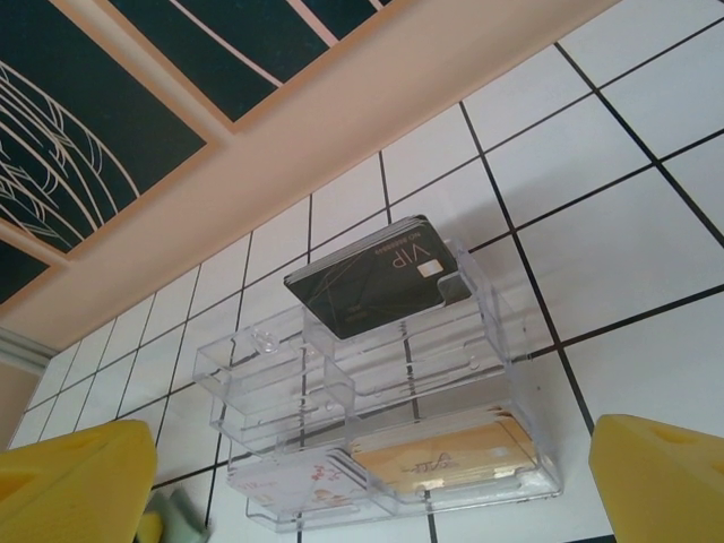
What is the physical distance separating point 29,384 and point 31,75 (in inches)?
22.43

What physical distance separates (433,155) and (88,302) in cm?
60.5

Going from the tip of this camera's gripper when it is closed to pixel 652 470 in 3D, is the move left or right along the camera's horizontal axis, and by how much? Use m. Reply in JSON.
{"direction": "right", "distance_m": 0.046}

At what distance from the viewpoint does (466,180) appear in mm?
390

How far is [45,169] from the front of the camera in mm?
536

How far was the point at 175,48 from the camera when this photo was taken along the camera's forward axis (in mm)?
438

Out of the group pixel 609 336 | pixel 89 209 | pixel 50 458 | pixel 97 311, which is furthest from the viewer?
pixel 97 311

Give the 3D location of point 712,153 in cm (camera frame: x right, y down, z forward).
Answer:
(21.5, -7.5, 27.1)

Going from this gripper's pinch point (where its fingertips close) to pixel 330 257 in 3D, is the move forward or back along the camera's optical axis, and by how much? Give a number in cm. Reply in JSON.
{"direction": "forward", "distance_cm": 14.3}

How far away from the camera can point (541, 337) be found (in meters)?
0.273

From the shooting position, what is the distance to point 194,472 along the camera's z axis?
0.397 m

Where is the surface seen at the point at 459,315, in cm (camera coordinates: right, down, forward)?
(7.0, 2.7, 31.8)

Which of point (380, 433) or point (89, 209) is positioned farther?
point (89, 209)

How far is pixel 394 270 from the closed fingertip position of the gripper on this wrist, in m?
0.142

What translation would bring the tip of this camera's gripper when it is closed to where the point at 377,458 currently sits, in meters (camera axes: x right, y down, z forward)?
(0.006, 0.065, 0.151)

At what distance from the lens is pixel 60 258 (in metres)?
0.646

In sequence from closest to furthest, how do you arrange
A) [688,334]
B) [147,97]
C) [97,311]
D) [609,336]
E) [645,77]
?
1. [688,334]
2. [609,336]
3. [645,77]
4. [147,97]
5. [97,311]

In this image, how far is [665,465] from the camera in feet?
0.231

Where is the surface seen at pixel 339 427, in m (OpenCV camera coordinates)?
(-0.016, 0.110, 0.326)

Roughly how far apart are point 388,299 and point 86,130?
45.1 cm

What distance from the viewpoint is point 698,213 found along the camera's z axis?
0.257 metres

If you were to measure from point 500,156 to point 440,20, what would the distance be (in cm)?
15.5

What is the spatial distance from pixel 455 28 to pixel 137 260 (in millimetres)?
519

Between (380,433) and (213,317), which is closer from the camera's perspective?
(380,433)

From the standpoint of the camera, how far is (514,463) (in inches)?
9.08

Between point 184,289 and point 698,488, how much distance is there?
2.023 feet
